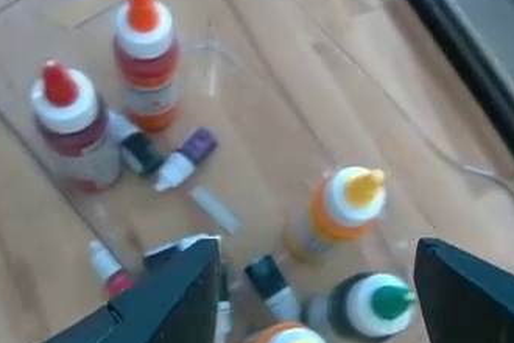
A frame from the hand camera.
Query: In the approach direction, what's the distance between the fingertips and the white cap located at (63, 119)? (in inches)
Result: 5.3 in from the fingertips.
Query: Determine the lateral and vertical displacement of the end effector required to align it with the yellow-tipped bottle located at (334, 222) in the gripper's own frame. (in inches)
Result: Shift 0.6 in to the right and 2.0 in down.
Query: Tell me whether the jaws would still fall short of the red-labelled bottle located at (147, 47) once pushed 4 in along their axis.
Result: yes
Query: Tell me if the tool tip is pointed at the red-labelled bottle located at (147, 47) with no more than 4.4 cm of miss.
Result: no
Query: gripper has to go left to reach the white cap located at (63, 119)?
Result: yes
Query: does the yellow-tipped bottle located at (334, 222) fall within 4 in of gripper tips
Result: no
